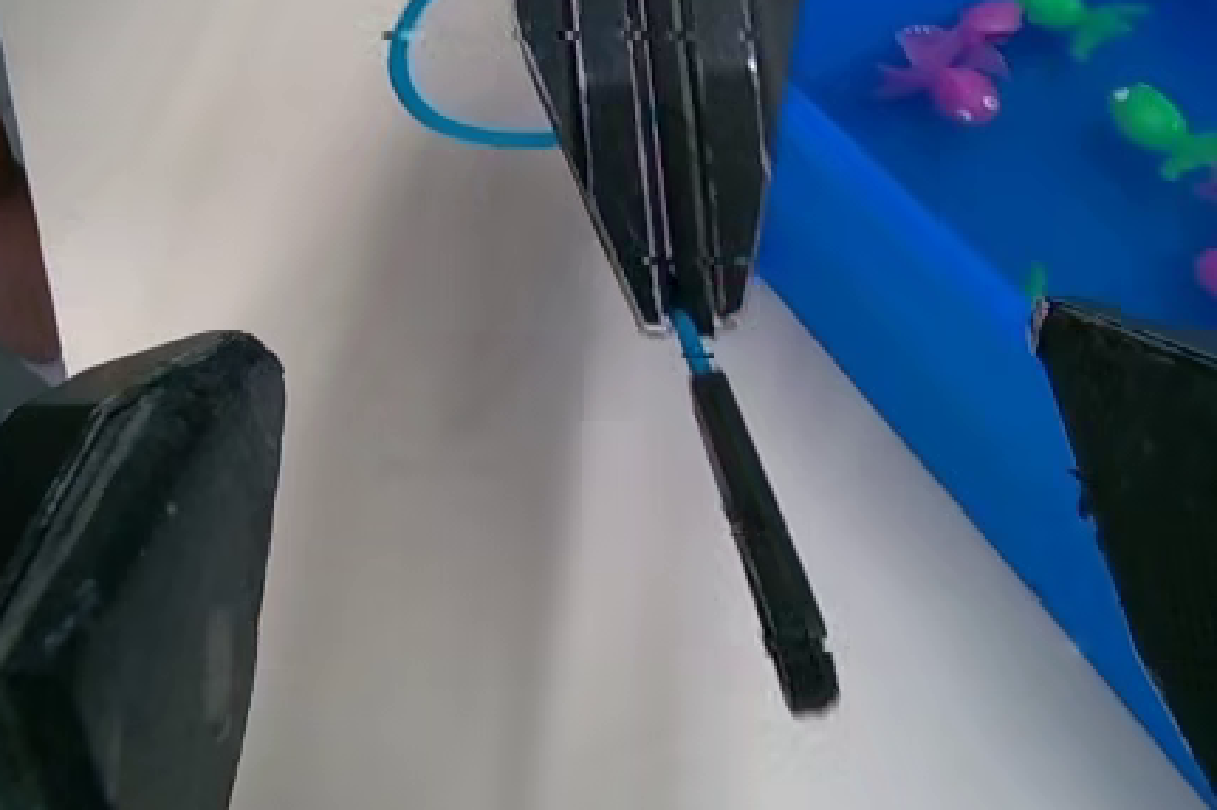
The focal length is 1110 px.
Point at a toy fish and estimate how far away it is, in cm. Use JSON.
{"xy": [958, 88], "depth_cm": 31.0}
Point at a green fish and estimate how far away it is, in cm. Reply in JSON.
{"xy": [1051, 4], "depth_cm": 32.5}
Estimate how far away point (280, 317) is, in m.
0.331
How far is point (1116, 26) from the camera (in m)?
0.332
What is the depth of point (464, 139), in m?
0.368
